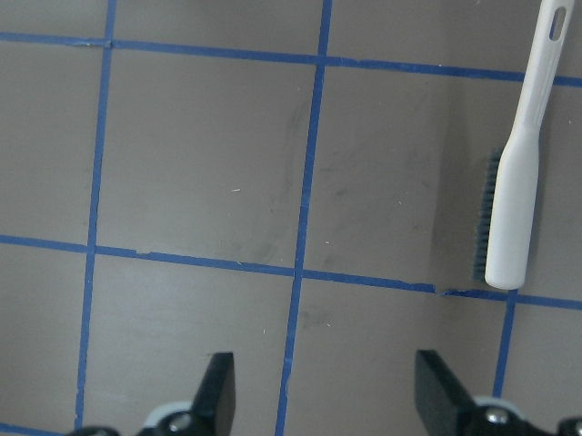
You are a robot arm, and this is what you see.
Question: Determine the axial distance between the fingertips and the brush.
(a) 0.176 metres (b) 0.249 metres (c) 0.353 metres
Answer: b

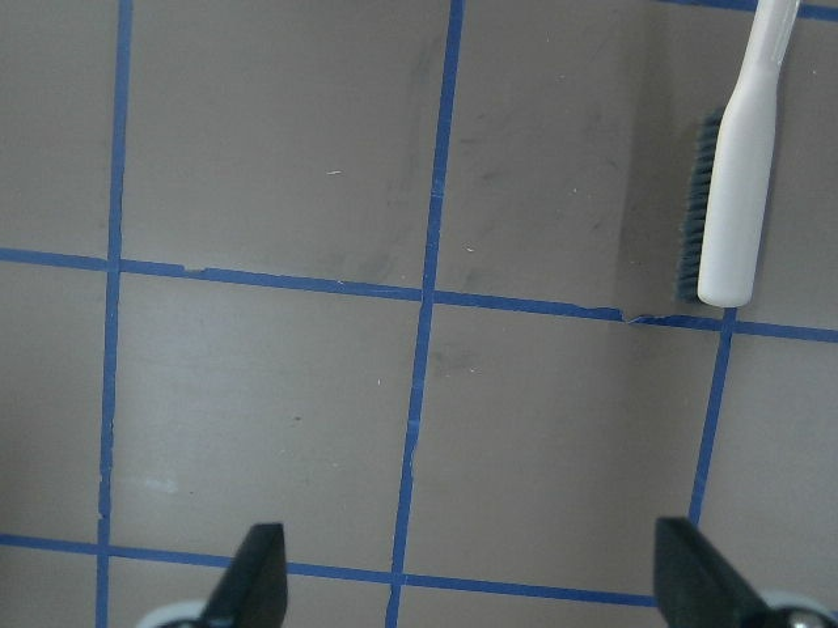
Question: Determine the axial distance between the fingertips and the brush.
(a) 0.580 metres (b) 0.264 metres
Answer: b

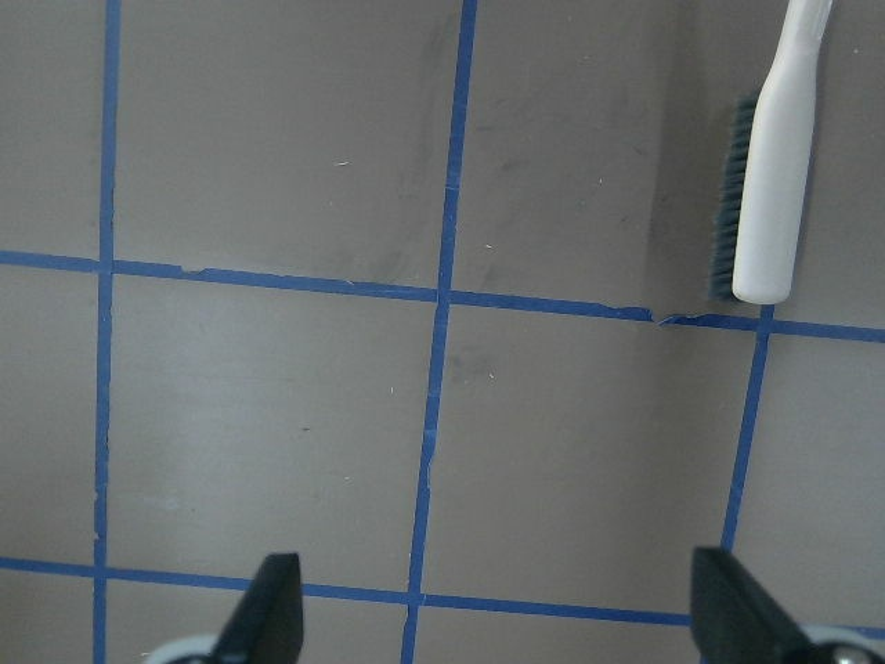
Question: Determine the axial distance between the fingertips and the brush.
(a) 0.107 metres (b) 0.166 metres (c) 0.259 metres
Answer: c

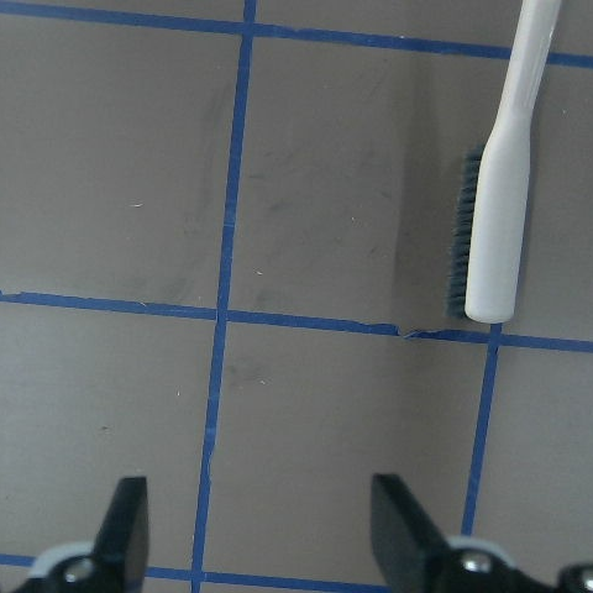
Question: Determine the axial distance between the fingertips and the brush.
(a) 0.285 metres (b) 0.561 metres (c) 0.400 metres (d) 0.786 metres
Answer: a

